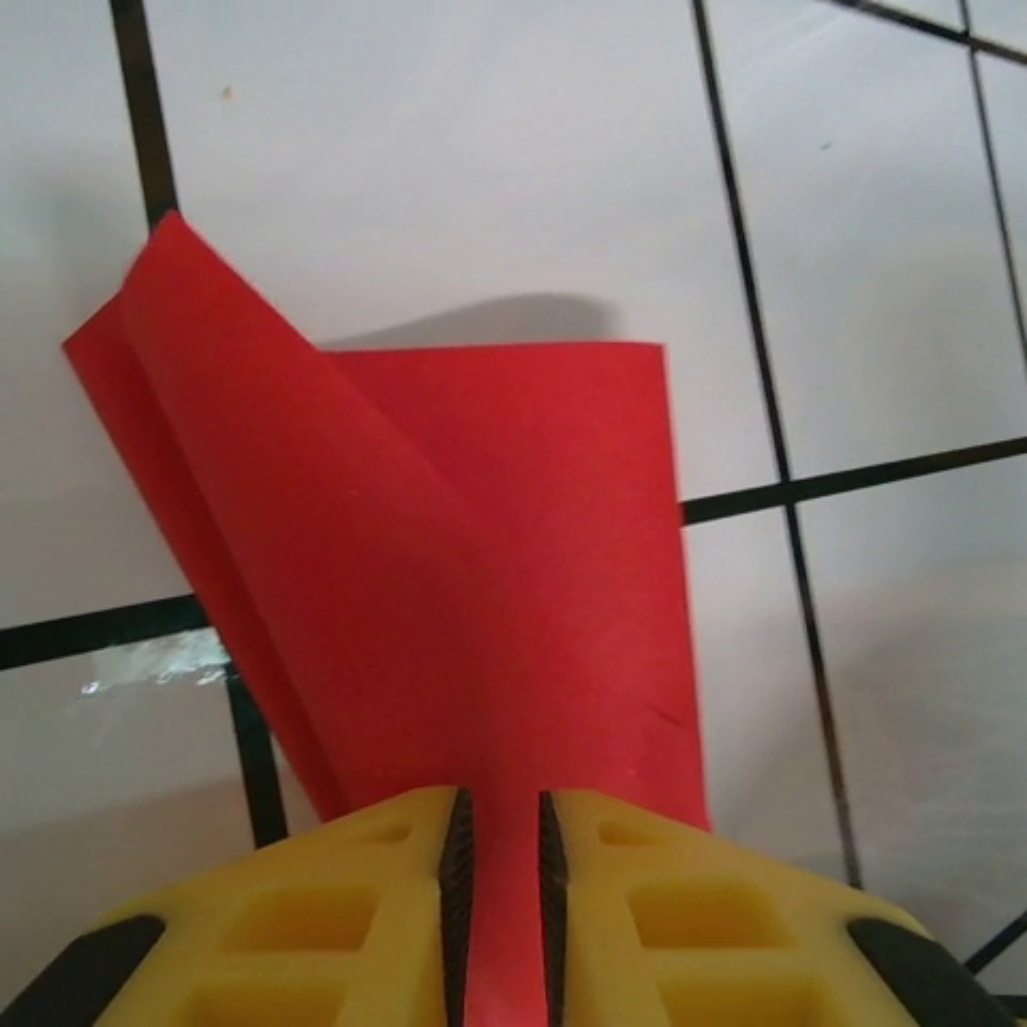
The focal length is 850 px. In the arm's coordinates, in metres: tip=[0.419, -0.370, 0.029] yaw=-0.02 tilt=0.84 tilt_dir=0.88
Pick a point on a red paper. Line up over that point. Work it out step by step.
Red paper: at (458, 557)
Going straight down, the gripper lands at: (503, 825)
Error right in the picture ≈ -0.009 m
Error up in the picture ≈ 0.029 m
Picture right, in the arm's axes = (cos(yaw), sin(yaw)) = (cos(-0.02), sin(-0.02)) = (1.000, -0.020)
Picture up, in the arm's axes = (-sin(yaw), cos(yaw)) = (0.020, 1.000)
Move = error right * picture right + error up * picture up = -0.009 * (1.000, -0.020) + 0.029 * (0.020, 1.000) = (-0.008, 0.029) m
Goal = tip + move = (0.419, -0.370) + (-0.008, 0.029) = (0.411, -0.341) m
Length of the move = sqrt((-0.008)^2 + 0.029^2) = 0.030 m
Lined up to begin with (within 0.02 m)? 0.030 >= 0.02, so no
